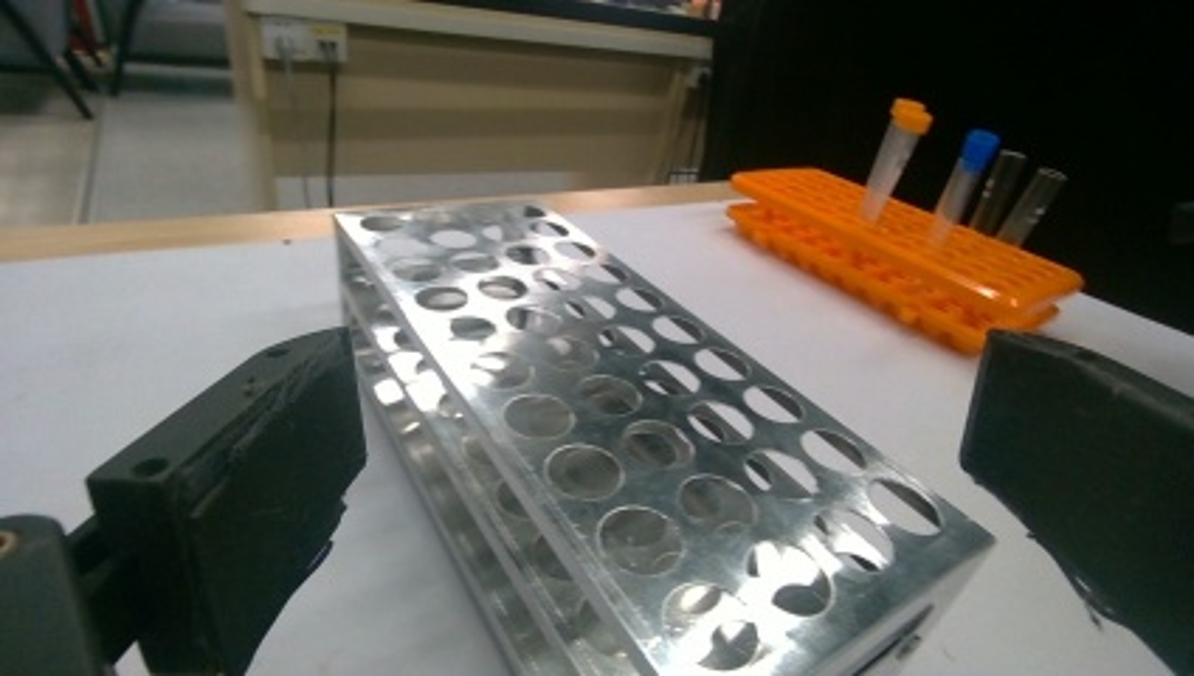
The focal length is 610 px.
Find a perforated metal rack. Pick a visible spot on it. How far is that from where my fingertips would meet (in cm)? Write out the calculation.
Where the fingertips would meet: at (651, 348), depth: about 11.2 cm
Perforated metal rack: at (691, 536), depth: about 14.0 cm
Forward = object depth - fingertip depth = 14.0 - 11.2 = 2.8 cm
Right of the fingertips: about 1.2 cm
Down from the fingertips: about 4.3 cm
Total distance = sqrt(forward^2 + right^2 + down^2) = sqrt(2.8^2 + 1.2^2 + 4.3^2) = 5.3 cm
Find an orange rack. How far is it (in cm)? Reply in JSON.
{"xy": [956, 283], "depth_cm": 38.9}
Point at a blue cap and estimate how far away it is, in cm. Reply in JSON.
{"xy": [981, 147], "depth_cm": 36.5}
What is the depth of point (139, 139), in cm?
254.5
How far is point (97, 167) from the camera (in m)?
2.220
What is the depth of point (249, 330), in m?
0.306
